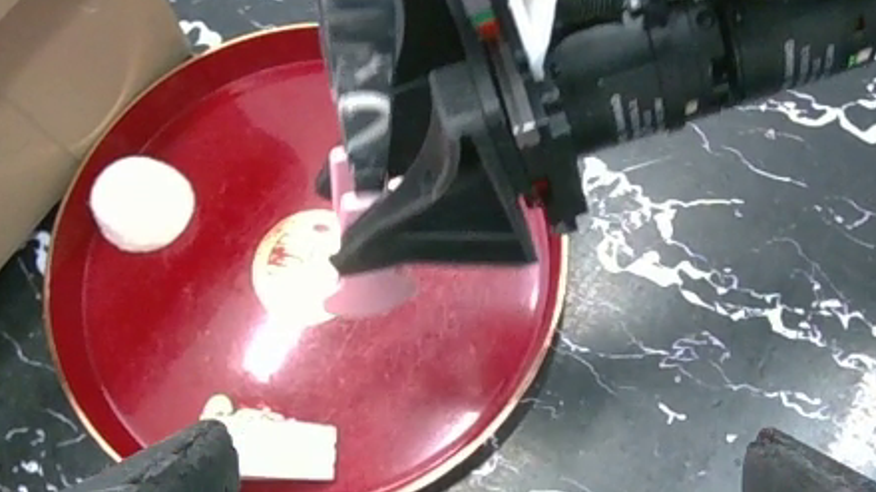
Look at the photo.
With the camera held level facing south, which way from centre lies the white puff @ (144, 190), east or west?
Answer: east
To centre the white puff by trimming the frame, which side should I trim, left or right?
Answer: right
